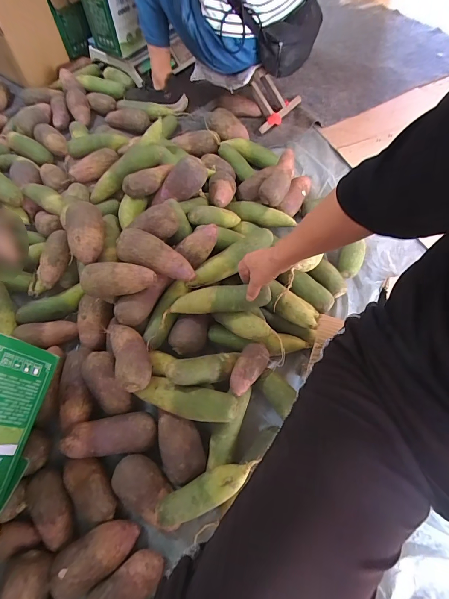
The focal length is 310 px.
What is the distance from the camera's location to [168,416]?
2.014 ft

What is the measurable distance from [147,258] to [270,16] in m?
0.75

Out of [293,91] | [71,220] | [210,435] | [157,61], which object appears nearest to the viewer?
[210,435]

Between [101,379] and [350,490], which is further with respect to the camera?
[101,379]

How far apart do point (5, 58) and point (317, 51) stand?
4.072 ft

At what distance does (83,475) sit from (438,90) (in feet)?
5.62

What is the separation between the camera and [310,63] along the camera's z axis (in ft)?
4.16

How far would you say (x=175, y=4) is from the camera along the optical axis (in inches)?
32.93

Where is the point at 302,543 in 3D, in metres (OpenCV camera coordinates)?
(0.063, 0.196, 0.247)

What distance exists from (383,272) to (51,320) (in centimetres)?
84.7

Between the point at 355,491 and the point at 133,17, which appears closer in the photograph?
the point at 355,491

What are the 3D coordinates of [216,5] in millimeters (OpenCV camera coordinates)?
(-21, -744, 780)

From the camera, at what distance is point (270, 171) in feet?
2.87

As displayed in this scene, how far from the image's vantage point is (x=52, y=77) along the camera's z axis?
1255 mm

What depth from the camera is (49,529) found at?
54.6 cm

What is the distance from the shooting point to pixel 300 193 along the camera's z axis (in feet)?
2.84

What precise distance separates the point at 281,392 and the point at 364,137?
3.080 ft

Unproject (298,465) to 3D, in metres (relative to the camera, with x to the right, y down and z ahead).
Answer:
(0.070, 0.157, 0.291)

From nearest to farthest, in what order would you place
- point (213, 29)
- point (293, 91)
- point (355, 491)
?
point (355, 491) → point (213, 29) → point (293, 91)

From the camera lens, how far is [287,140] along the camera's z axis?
1.07m

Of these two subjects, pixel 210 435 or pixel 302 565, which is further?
pixel 210 435

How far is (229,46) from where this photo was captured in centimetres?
84.2

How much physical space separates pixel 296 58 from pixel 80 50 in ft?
3.40
